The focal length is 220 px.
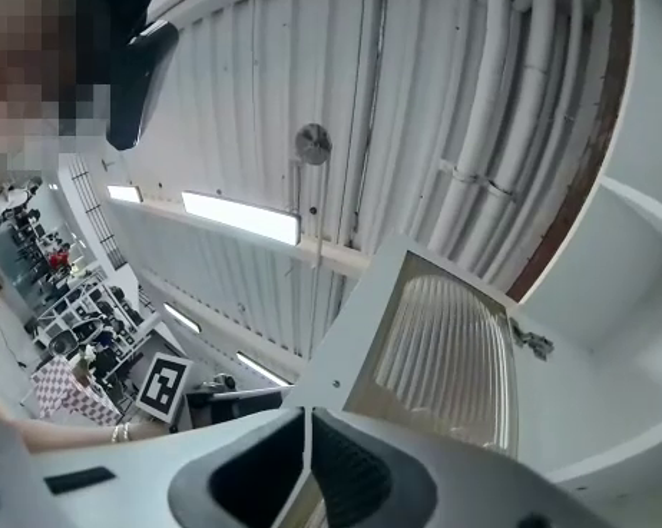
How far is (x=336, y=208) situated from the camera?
158.2 centimetres

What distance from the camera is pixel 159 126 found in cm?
176.9

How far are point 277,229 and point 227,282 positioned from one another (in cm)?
182.8

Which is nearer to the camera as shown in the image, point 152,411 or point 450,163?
point 152,411

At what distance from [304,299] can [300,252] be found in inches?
32.01

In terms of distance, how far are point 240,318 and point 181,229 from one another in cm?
163.1

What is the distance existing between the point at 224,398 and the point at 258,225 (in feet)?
4.58

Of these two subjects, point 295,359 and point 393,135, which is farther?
point 295,359

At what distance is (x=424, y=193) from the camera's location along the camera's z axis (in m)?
1.28

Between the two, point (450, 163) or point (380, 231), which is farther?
point (380, 231)

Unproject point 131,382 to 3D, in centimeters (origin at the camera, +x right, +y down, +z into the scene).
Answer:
(-485.2, 271.8, 342.9)

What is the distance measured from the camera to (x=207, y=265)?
2774mm

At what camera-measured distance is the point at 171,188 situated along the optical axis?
2222 millimetres

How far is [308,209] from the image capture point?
1680 millimetres

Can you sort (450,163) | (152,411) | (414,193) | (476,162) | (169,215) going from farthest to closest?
1. (169,215)
2. (414,193)
3. (450,163)
4. (476,162)
5. (152,411)

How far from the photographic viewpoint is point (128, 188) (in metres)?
2.06

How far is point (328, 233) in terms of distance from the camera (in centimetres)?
173.3

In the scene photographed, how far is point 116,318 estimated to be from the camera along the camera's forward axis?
3.54 m

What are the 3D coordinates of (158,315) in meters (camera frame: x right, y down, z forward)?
(-4.586, 1.228, 4.586)

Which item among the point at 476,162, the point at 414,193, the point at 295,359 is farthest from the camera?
the point at 295,359

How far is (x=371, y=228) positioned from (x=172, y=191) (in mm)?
2385

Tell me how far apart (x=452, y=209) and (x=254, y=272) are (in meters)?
2.08

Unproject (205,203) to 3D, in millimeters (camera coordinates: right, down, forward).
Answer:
(-975, -509, 1556)
